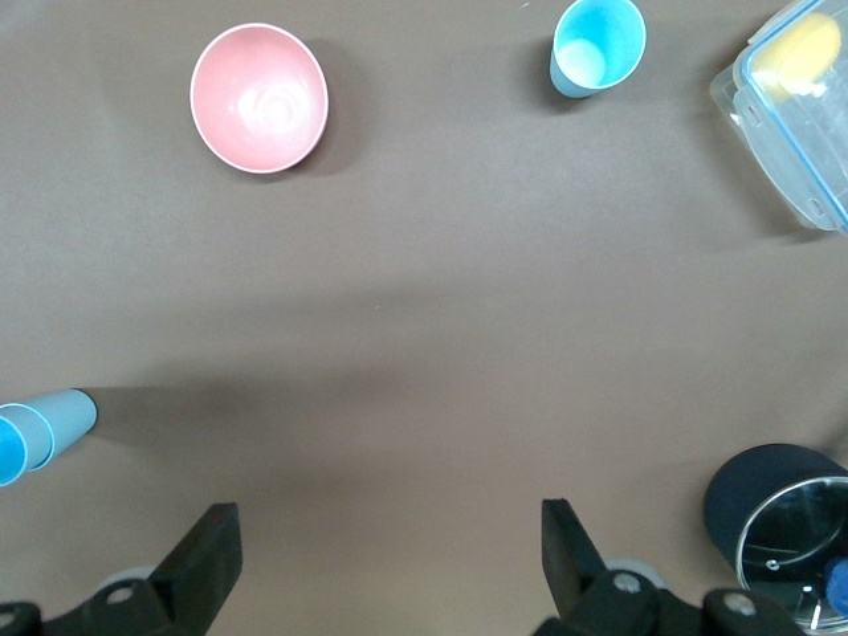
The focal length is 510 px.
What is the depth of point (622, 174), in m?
0.525
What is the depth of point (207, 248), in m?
0.567
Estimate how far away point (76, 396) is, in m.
0.588
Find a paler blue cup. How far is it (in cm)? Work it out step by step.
Position in the image: (40, 427)
Endpoints: (35, 396), (51, 458)
Span in pixels = sqrt((51 - 35)^2 + (458 - 396)^2) = 64 px
True span: about 6.9 cm
Distance = focal length * true span / span in pixels = 510 * 6.9 / 64 = 55.0 cm
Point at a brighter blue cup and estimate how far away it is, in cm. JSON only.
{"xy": [599, 36], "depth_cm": 48.2}
